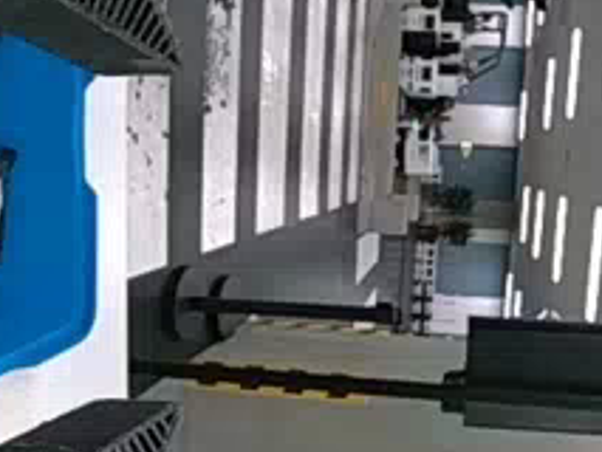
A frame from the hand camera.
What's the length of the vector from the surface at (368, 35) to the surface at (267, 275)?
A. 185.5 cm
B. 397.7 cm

B. 397.7 cm

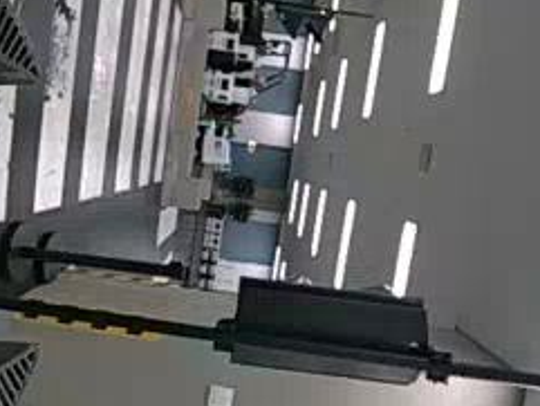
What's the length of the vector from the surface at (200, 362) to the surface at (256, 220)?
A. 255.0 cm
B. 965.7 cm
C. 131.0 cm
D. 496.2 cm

B. 965.7 cm

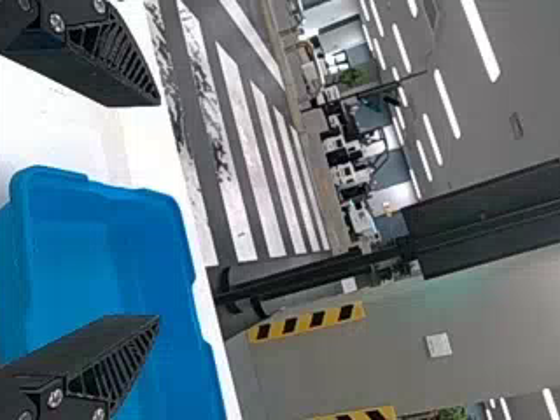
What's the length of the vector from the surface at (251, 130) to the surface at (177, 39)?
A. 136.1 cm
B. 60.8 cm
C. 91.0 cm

A. 136.1 cm

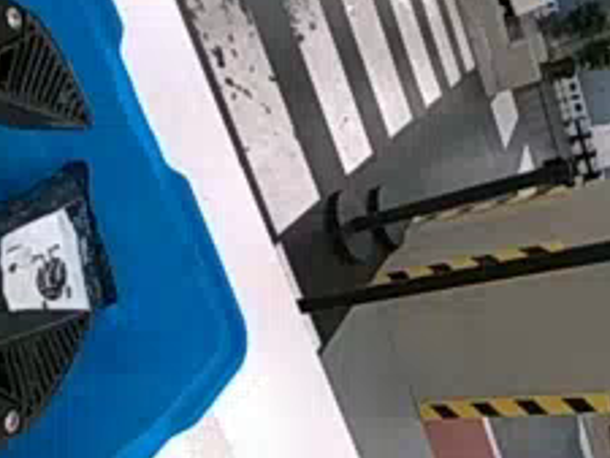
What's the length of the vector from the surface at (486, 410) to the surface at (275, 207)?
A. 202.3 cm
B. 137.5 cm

B. 137.5 cm

